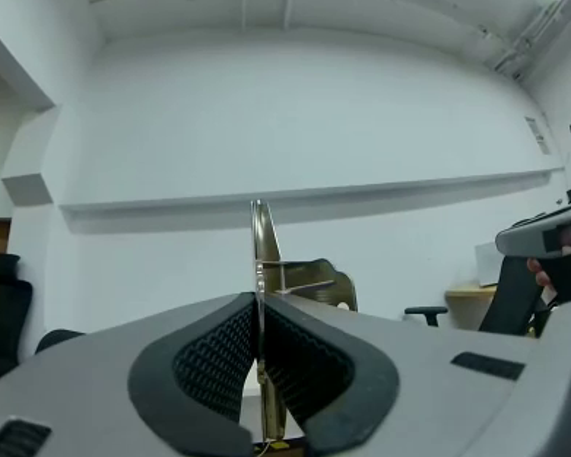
depth of the surface at (x=116, y=105) = 1096 millimetres
depth of the surface at (x=402, y=92) = 1497 millimetres
depth of the surface at (x=411, y=86) = 1537 millimetres
depth of the surface at (x=152, y=297) = 1094 millimetres
depth of the surface at (x=374, y=15) = 1447 millimetres
depth of the surface at (x=72, y=145) = 980 millimetres
